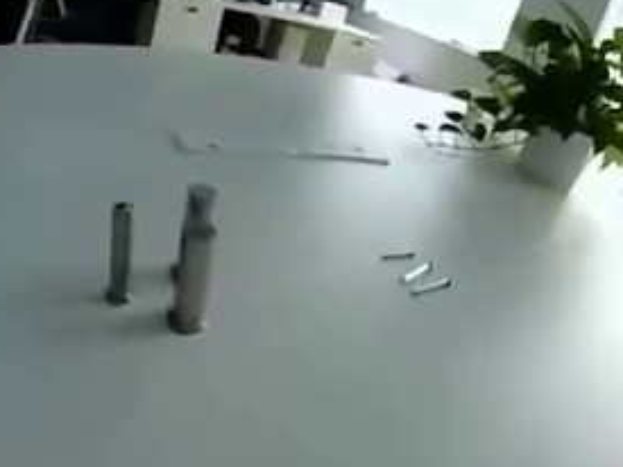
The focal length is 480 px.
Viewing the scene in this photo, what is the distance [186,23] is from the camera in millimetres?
2662

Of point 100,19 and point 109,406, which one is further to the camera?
point 100,19

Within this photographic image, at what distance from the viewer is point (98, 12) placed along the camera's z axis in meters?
3.74

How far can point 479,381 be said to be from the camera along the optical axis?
1.001ft

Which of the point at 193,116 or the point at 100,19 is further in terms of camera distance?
the point at 100,19

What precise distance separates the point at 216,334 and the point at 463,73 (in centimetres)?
337.4

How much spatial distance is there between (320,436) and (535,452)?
0.14 meters

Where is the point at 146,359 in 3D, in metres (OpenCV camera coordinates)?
(-0.092, 0.068, 0.248)

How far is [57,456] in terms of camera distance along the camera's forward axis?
18.0cm

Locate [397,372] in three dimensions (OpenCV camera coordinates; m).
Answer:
(0.055, 0.088, 0.293)

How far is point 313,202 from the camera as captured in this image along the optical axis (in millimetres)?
477

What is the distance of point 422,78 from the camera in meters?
3.55

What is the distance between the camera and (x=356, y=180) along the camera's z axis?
566 mm

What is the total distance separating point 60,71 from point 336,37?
2796 mm

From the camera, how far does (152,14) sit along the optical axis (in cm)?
263.2

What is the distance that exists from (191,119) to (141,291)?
364 millimetres

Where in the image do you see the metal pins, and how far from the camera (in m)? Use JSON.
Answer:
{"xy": [189, 264], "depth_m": 0.254}

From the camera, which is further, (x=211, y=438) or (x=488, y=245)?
(x=488, y=245)
